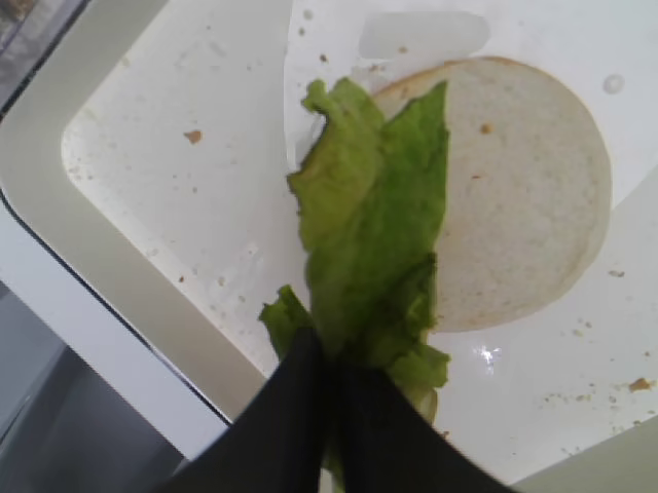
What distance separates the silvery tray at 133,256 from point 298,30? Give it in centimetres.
11.1 cm
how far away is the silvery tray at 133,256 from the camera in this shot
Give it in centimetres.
20.7 cm
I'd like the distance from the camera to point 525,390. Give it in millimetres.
201 mm
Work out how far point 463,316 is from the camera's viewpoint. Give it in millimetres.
182 mm
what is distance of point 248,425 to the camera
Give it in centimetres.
7.8 cm
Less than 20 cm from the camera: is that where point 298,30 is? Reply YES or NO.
YES
